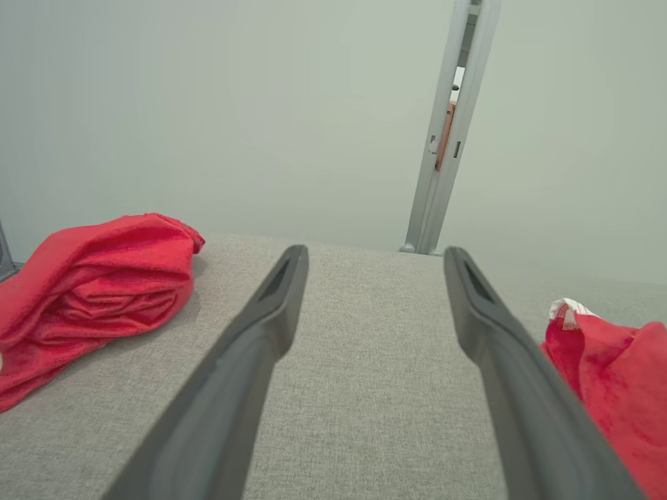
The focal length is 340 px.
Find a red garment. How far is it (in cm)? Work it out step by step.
Pixel: (101, 287)
Edge pixels: (35, 250), (90, 351)
Span in pixels = sqrt((90 - 35)^2 + (351 - 250)^2) = 115 px
Real span ≈ 8.5 cm
Distance = focal length * real span / span in pixels = 340 * 8.5 / 115 = 25.1 cm
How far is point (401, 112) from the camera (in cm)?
69.8
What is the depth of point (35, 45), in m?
0.619
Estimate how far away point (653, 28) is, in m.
0.621
